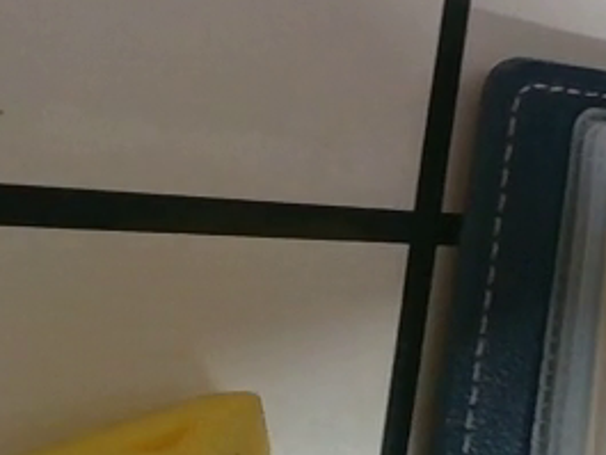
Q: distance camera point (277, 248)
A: around 10.3 cm
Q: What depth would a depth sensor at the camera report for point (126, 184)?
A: around 9.5 cm
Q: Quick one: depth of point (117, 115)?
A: around 9.3 cm
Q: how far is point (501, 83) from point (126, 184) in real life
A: around 4.3 cm
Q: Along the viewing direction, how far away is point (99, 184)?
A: around 9.4 cm
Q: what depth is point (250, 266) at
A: around 10.2 cm
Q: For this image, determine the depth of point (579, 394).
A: around 11.2 cm
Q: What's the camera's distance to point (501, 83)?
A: around 10.3 cm
